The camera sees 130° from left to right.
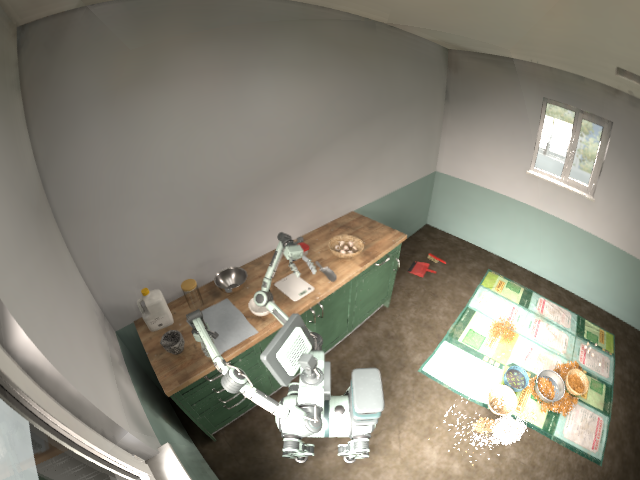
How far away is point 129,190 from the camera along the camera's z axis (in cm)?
121.6

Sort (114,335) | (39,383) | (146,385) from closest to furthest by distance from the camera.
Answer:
(39,383) → (114,335) → (146,385)

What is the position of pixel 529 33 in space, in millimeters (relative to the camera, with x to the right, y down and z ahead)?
(1484, -1463, 1206)

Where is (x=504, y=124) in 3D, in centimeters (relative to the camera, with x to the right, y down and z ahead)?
(232.0, -145.2, 279.9)

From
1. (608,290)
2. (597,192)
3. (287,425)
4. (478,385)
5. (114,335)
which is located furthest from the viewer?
(608,290)

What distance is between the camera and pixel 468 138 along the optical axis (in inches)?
128.09

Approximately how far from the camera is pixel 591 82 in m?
1.714

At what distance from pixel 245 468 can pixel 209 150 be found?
211.7 cm

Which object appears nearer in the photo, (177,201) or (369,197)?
(177,201)

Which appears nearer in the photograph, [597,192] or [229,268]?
[229,268]

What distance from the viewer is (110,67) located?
879 millimetres

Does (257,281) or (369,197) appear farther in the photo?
(369,197)

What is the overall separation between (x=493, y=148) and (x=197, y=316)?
12.212ft

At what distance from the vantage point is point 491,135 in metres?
2.994

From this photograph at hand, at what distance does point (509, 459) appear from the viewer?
1326mm

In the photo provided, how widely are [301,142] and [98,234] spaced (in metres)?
1.447

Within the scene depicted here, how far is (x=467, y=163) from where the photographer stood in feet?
11.204

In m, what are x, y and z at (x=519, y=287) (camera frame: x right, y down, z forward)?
(2.568, 0.611, 2.954)

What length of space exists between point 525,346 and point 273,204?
2805 millimetres

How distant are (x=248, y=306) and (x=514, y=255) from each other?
3.634 m

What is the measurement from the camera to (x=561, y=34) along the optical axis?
950 millimetres

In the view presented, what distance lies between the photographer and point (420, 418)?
70.22 inches

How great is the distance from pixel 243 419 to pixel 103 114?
2196 millimetres
